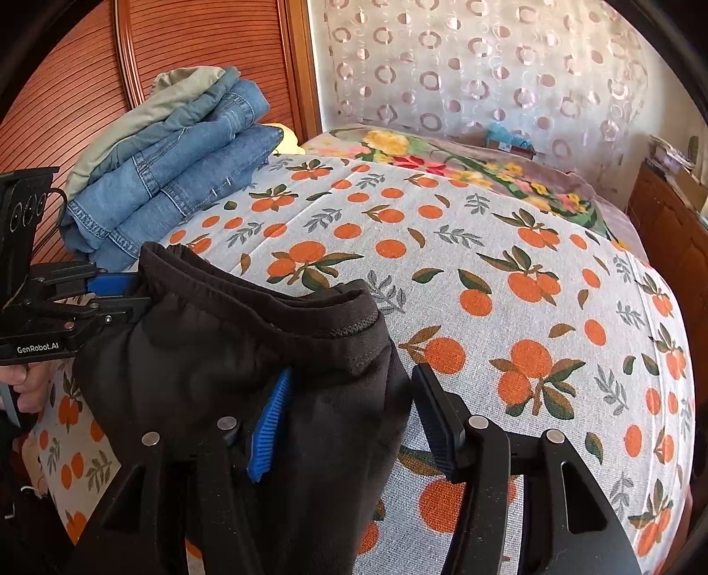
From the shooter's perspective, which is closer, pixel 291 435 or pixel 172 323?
pixel 291 435

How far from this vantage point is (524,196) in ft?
2.430

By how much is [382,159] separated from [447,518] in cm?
103.6

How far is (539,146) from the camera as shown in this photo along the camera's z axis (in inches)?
49.75

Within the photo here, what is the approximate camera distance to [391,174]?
0.272 meters

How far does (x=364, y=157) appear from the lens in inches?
35.95

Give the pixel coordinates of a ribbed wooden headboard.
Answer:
[186, 49]

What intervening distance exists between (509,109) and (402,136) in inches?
37.64

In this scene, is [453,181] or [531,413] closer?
[531,413]

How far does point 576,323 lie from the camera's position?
0.450 feet

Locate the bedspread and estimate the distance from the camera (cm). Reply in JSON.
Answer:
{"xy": [509, 274], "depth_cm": 16.9}

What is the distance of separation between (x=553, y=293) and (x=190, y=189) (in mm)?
335

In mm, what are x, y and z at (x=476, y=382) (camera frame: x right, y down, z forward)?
(64, 41, 125)

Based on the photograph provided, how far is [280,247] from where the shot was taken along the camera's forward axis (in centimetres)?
20.5

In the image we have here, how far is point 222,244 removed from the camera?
0.216m

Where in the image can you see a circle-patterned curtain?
(478, 67)

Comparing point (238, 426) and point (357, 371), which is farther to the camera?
point (357, 371)

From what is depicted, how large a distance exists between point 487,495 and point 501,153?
1.313 meters

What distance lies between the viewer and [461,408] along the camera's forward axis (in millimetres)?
83

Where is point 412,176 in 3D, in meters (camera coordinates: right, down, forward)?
(0.064, -0.133, 0.265)
